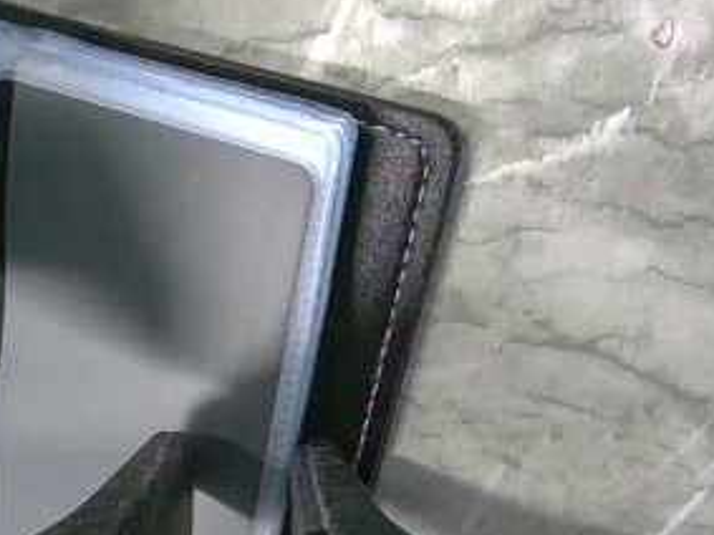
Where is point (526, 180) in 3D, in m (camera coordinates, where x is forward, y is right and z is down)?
(0.131, 0.021, -0.011)

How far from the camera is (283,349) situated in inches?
5.45

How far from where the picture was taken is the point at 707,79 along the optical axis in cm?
12.0

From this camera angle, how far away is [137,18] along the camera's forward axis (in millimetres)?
146

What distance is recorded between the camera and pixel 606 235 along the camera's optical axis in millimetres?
129

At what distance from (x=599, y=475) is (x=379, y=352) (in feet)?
0.113

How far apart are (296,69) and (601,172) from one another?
0.043 m

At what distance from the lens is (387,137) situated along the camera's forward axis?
132mm

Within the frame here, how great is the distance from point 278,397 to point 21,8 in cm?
7.3

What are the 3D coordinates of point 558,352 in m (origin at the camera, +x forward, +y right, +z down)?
(0.135, 0.027, 0.012)

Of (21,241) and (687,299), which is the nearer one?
(687,299)

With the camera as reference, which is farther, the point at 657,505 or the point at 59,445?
the point at 59,445

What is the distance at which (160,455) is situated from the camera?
0.137m

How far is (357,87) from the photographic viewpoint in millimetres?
136

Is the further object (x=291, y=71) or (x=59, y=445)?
(x=59, y=445)

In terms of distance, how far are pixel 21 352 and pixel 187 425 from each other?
1.28 inches

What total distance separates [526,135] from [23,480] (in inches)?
4.02

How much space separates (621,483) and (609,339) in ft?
0.067

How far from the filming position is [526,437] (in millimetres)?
140

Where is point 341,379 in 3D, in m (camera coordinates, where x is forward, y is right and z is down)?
(0.142, -0.002, 0.016)

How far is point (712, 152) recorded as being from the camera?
12.2 cm
